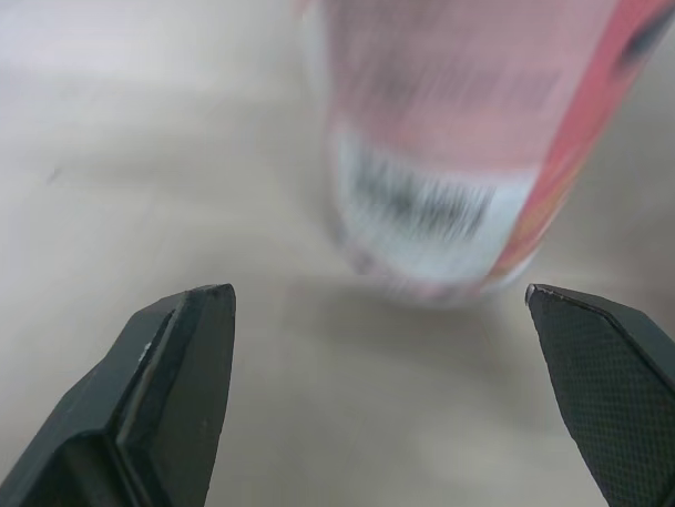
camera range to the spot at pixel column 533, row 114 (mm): 68
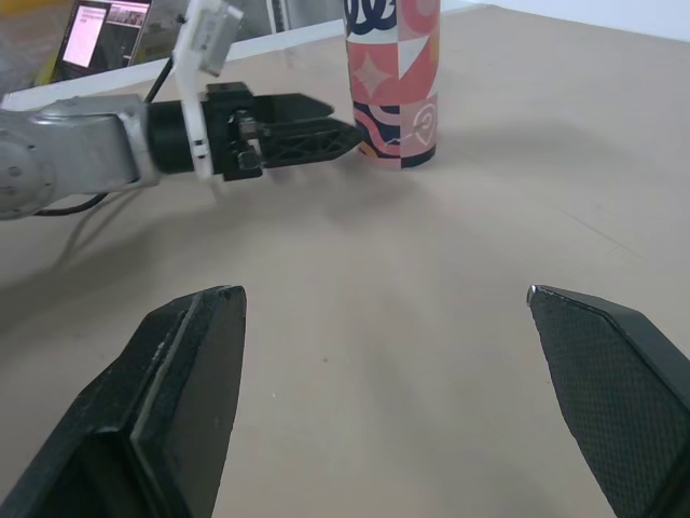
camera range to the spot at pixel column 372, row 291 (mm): 229
